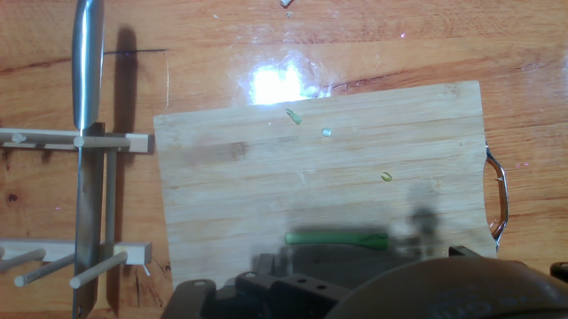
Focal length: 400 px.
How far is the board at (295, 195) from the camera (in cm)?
40.6
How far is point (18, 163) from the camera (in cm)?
42.8
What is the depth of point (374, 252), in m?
0.409
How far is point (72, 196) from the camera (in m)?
0.429
